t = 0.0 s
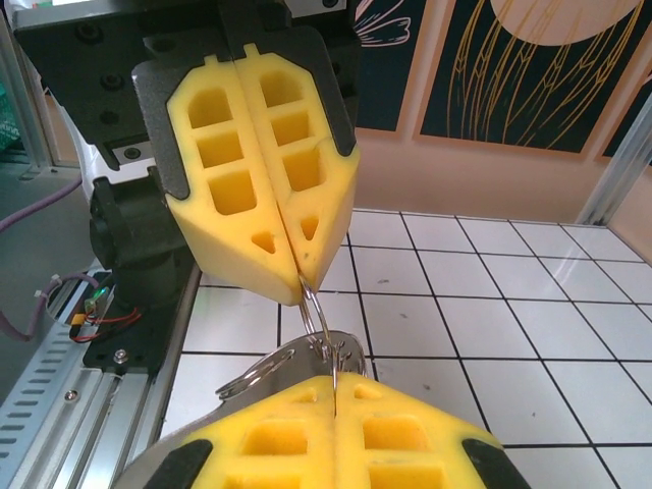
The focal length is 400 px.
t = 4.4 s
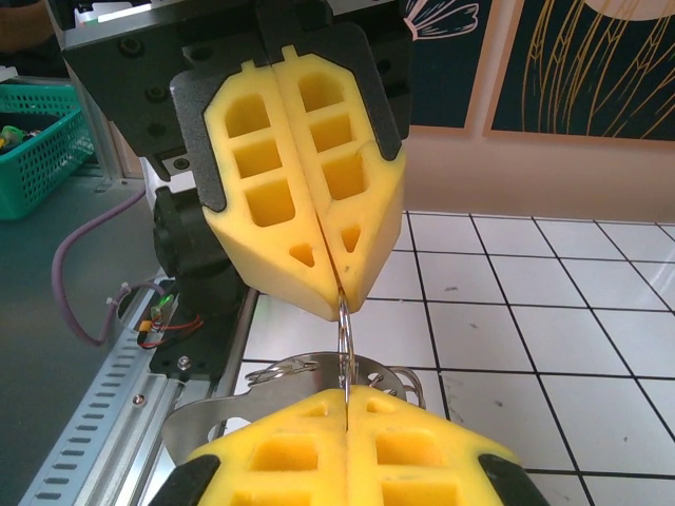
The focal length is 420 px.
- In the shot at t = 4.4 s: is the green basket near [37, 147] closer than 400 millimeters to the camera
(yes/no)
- no
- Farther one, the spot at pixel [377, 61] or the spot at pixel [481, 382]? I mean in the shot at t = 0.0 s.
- The spot at pixel [377, 61] is the more distant one.
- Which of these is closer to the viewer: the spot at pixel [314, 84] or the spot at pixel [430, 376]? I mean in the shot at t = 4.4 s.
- the spot at pixel [314, 84]
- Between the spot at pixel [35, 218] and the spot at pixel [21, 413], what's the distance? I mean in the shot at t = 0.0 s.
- approx 308 millimeters
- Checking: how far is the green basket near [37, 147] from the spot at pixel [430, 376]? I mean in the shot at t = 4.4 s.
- Approximately 611 millimeters.
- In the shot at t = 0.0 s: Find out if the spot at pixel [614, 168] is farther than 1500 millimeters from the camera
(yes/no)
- no
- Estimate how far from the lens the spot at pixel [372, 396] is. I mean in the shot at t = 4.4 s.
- 84 millimeters from the camera.
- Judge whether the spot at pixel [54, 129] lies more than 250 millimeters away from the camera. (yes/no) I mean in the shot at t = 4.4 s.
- yes
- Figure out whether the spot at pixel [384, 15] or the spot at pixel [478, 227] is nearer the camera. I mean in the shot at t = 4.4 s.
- The spot at pixel [384, 15] is closest.
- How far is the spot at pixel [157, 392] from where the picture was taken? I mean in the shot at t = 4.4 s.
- Looks like 385 millimeters.
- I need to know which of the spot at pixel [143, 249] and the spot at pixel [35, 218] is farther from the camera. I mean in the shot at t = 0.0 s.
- Looks like the spot at pixel [35, 218].
